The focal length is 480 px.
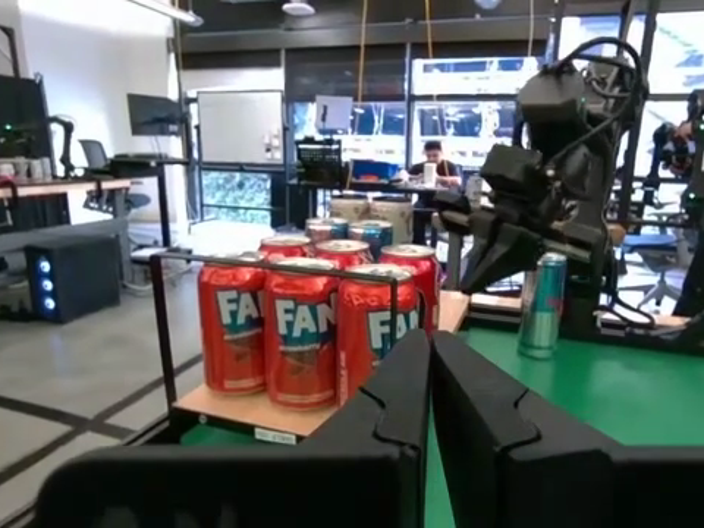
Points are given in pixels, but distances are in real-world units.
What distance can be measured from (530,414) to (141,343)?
111.46 inches

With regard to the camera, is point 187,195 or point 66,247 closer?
point 66,247

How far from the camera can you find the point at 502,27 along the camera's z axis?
4311mm

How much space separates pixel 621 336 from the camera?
0.67 metres

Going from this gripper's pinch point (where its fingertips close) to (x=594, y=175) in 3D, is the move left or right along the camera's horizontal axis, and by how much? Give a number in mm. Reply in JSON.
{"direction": "right", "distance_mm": 242}

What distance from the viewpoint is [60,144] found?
3.59 m

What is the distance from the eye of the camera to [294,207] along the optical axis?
14.447 feet

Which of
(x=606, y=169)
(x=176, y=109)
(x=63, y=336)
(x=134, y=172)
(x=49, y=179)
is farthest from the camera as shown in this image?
(x=176, y=109)

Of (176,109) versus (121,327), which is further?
(176,109)

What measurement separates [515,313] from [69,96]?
165.37 inches

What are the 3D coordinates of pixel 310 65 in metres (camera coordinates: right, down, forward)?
(-0.401, -1.954, 4.708)

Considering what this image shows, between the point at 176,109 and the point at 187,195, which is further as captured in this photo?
the point at 187,195

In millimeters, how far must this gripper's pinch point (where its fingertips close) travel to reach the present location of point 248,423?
325

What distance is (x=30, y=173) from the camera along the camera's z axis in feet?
9.38

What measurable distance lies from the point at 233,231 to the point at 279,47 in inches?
73.68

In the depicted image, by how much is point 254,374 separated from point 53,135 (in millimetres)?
3748

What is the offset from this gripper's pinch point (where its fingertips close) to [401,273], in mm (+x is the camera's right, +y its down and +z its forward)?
(23, -12, 273)

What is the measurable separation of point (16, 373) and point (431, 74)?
12.962ft

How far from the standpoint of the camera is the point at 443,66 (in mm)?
4456

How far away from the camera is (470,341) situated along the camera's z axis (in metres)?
0.69

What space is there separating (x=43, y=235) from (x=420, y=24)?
359.4 cm

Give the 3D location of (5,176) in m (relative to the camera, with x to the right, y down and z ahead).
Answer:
(-1.891, -0.477, 2.706)

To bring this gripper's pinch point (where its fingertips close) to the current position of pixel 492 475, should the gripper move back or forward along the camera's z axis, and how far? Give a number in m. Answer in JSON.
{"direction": "back", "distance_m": 0.046}

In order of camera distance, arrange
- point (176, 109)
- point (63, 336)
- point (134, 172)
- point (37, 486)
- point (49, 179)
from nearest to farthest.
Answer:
point (37, 486) < point (63, 336) < point (49, 179) < point (134, 172) < point (176, 109)

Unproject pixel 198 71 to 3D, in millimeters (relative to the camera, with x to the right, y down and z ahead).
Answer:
(-1552, -1967, 4947)

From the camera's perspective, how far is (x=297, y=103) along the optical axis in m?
4.76

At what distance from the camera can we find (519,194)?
0.45m
